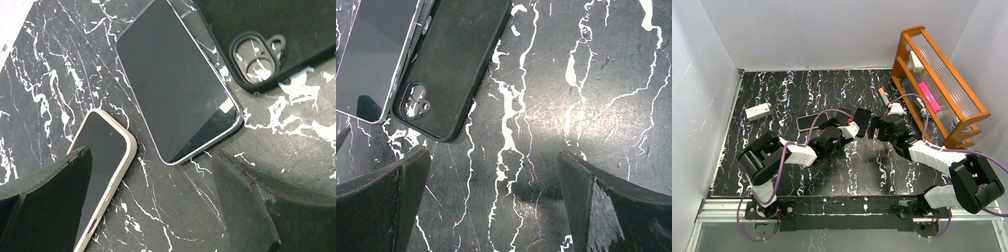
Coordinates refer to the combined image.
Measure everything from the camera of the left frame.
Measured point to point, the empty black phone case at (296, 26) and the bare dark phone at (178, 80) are 8.5 cm apart.
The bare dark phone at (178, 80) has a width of 7.2 cm.
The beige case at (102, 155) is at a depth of 22.3 cm.
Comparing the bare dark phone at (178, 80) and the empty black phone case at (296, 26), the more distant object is the bare dark phone.
